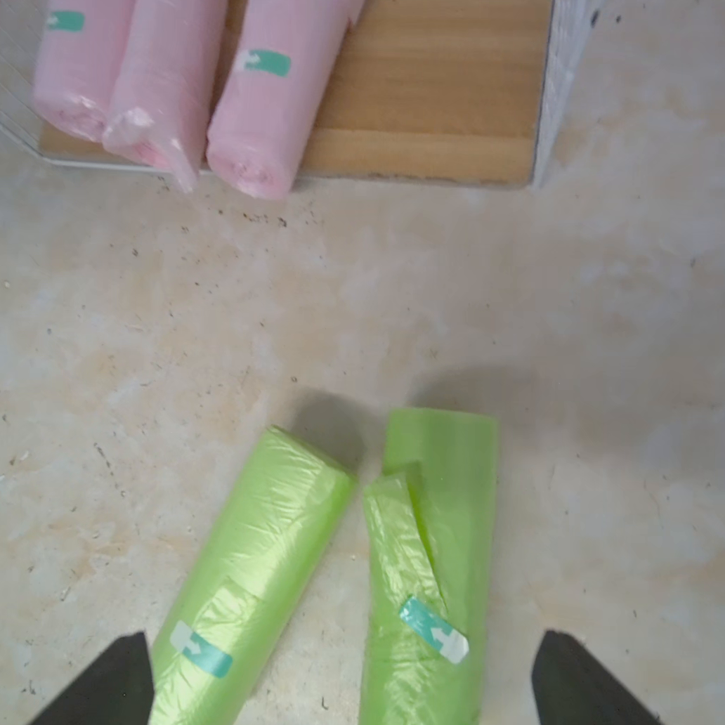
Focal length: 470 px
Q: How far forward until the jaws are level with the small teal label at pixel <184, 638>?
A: around 7.1 centimeters
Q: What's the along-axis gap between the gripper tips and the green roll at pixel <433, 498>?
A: around 8.6 centimeters
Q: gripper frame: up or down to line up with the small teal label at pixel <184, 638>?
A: down
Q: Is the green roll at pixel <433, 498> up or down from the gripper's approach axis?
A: down
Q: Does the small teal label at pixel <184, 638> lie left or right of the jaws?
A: left
